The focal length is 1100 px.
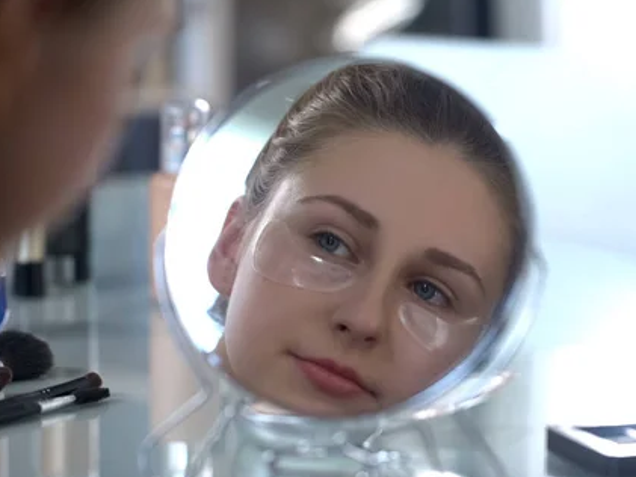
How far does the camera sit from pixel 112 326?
101cm

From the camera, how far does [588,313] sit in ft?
3.82

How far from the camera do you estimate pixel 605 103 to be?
1587 millimetres

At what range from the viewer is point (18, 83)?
35 cm

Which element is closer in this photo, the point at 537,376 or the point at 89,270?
the point at 537,376

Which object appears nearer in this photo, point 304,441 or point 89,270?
point 304,441

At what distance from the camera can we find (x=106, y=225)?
1246 millimetres

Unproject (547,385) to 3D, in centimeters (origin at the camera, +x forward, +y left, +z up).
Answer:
(79, -16, -10)

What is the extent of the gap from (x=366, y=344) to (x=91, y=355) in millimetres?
332

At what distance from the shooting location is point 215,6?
10.4 feet

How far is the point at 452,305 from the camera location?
0.61 meters

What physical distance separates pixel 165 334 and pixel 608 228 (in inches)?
35.9

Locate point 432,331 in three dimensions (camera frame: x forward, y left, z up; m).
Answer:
(0.61, -0.06, -0.05)

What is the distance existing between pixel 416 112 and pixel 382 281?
4.0 inches

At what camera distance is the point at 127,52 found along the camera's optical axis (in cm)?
40

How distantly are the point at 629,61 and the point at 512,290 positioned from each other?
108 cm

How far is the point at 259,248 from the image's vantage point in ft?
2.08

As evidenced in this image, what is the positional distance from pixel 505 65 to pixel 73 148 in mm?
1256

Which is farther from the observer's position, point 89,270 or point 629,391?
point 89,270

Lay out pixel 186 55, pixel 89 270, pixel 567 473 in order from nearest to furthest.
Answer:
1. pixel 567 473
2. pixel 89 270
3. pixel 186 55

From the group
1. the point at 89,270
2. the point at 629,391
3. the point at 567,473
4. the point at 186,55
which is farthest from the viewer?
the point at 186,55

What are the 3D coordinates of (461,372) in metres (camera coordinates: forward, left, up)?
(0.64, -0.08, -0.08)

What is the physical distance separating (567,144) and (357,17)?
1820 mm
